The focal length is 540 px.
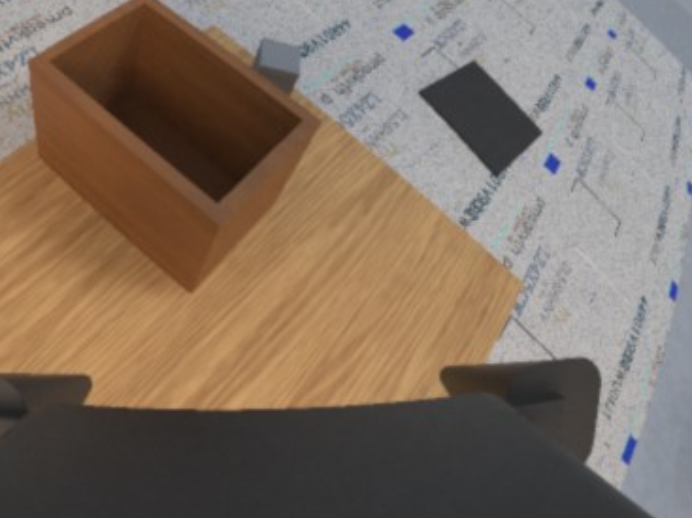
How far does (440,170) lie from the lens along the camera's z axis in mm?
374

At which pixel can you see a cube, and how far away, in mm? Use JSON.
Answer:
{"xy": [278, 63], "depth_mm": 320}

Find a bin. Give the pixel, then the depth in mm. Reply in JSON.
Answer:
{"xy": [174, 117], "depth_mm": 290}

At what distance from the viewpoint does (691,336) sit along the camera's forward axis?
163.8cm

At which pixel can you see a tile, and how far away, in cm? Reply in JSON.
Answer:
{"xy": [481, 115], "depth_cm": 41.4}

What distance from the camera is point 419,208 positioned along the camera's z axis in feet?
1.151

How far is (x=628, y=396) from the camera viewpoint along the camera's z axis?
360mm

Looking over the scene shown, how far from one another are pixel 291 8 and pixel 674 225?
418 millimetres

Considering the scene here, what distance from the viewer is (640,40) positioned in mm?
657

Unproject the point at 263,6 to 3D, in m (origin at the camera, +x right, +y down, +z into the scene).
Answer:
(-0.060, -0.191, 0.377)

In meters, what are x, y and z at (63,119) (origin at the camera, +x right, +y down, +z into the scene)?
(-0.126, -0.061, 0.214)

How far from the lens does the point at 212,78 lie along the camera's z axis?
0.250 metres

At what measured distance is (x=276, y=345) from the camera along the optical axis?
10.81 inches

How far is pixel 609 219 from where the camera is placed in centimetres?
43.4
